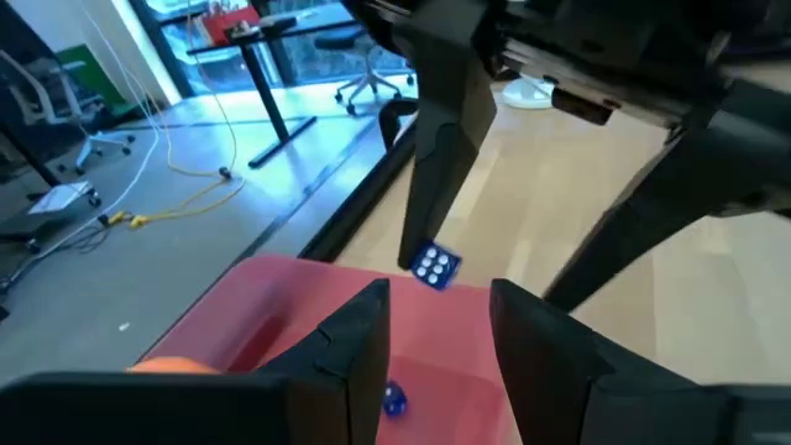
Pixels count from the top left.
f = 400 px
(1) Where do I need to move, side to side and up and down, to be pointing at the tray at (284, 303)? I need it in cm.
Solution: Left: 8.8 cm, then down: 8.7 cm
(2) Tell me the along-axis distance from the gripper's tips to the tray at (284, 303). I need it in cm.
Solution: Roughly 14.1 cm
